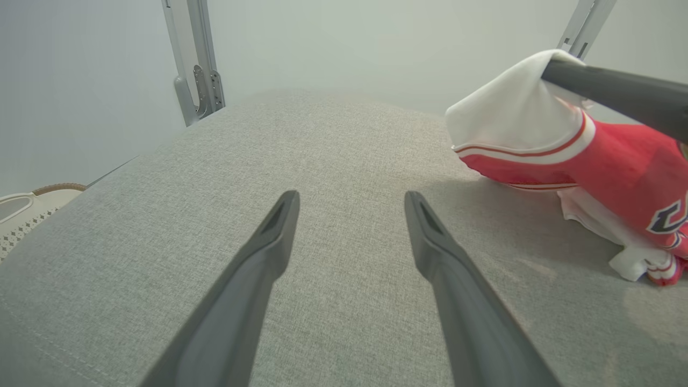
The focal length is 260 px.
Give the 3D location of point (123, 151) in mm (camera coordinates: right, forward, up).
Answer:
(-570, 661, 85)

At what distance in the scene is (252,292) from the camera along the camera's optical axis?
0.066 metres

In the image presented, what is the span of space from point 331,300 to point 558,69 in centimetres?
19.9

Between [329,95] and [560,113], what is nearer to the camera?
[560,113]

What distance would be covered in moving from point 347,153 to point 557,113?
0.199 meters

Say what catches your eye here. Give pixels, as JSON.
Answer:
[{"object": "garment", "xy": [591, 160]}]

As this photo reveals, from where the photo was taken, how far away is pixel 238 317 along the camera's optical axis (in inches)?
2.38

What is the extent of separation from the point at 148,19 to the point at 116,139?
311mm

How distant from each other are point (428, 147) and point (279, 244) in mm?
301

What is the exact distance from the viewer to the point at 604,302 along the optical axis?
19.3 cm

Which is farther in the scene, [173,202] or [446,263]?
[173,202]

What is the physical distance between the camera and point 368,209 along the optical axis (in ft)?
0.804

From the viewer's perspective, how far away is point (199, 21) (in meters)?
0.776

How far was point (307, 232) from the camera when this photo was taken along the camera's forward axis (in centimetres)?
22.2

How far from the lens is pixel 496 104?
0.621 ft

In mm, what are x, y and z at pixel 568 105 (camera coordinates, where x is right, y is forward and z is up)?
(138, 156, 49)

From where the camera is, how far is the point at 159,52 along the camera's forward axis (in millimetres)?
682
